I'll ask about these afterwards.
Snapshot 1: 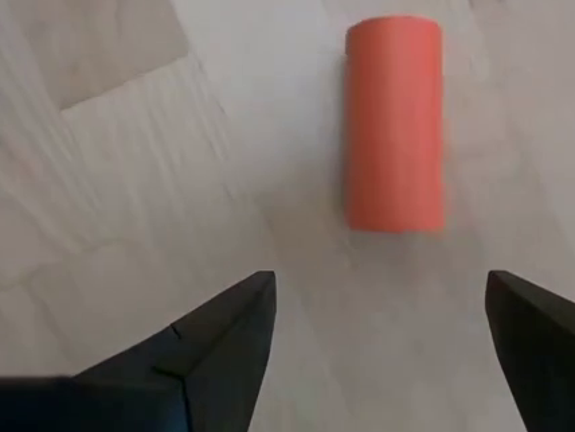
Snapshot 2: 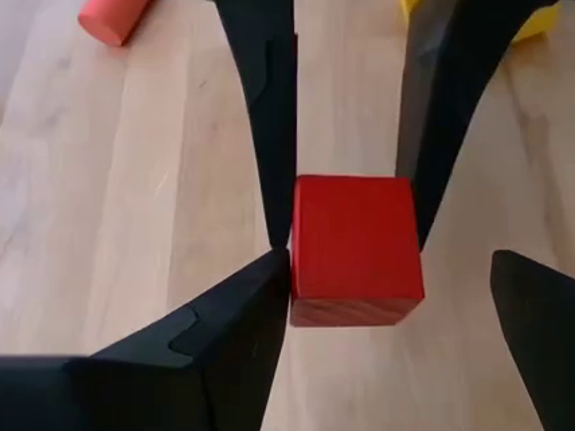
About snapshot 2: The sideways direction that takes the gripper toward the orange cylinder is left.
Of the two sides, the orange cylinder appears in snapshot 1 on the right.
